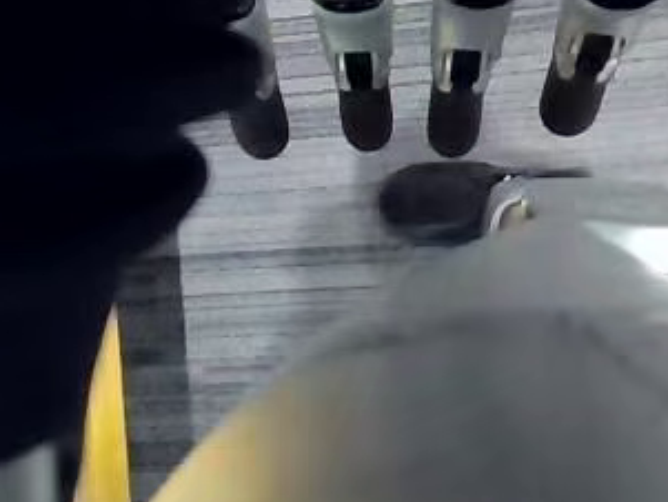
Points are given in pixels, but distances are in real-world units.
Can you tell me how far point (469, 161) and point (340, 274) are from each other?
5.67 inches

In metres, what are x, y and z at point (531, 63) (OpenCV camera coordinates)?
(0.155, -0.147, 0.536)

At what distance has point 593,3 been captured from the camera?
0.488ft

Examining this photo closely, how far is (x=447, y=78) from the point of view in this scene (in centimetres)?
20.3

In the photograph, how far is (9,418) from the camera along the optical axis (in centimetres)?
6.7

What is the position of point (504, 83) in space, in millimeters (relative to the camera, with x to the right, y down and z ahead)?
(135, -133, 542)

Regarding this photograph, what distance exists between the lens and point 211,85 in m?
0.074

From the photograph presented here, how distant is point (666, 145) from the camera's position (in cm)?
52.1

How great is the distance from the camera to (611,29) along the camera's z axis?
16.1 cm

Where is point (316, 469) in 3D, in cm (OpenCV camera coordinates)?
(-0.2, 2.9, 9.5)

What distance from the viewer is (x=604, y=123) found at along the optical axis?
52.8 centimetres

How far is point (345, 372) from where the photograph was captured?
12.3cm

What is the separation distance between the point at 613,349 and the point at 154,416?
18.87 inches

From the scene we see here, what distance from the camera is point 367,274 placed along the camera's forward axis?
0.583 m

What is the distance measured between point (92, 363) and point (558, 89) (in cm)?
16.0

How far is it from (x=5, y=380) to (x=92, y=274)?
0.039 ft

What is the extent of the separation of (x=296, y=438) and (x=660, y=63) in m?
0.513
